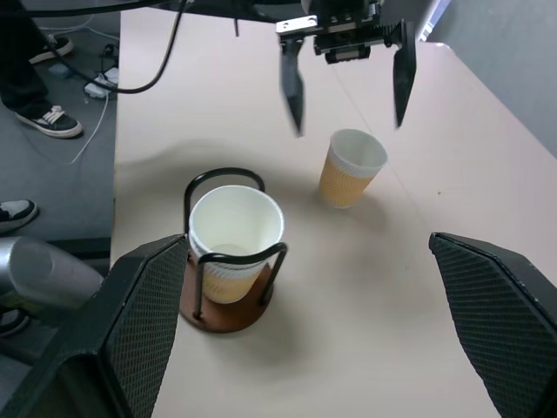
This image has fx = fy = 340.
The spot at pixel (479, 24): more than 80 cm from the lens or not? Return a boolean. true
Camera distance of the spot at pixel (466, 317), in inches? 3 in
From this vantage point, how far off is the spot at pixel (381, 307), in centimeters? 36 cm
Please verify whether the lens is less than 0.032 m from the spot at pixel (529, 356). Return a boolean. false
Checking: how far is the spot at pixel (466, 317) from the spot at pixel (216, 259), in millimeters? 170 mm
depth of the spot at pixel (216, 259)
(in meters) 0.23 m
